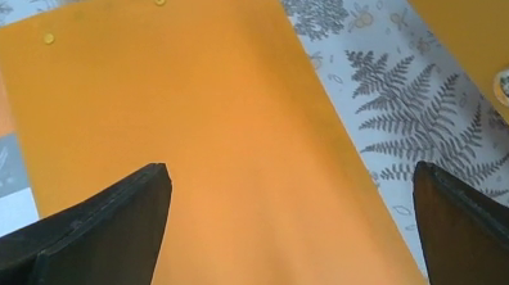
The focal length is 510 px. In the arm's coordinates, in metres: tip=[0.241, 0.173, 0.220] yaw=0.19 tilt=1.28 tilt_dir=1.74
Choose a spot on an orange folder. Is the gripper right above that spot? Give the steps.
Orange folder: at (287, 275)
Going straight down, the gripper lands at: (272, 260)
Gap right in the picture ≈ 0.009 m
Gap up in the picture ≈ -0.009 m
Picture right, in the arm's axes = (cos(yaw), sin(yaw)) = (cos(0.19), sin(0.19)) = (0.982, 0.189)
Picture up, in the arm's axes = (-sin(yaw), cos(yaw)) = (-0.189, 0.982)
Move = gap right * picture right + gap up * picture up = 0.009 * (0.982, 0.189) + (-0.009) * (-0.189, 0.982) = (0.011, -0.007) m
New position = tip + move = (0.241, 0.173) + (0.011, -0.007) = (0.252, 0.166) m
Distance to move = sqrt(0.011^2 + (-0.007)^2) = 0.013 m
Lined up (within 0.02 m)? 0.013 < 0.02, so yes
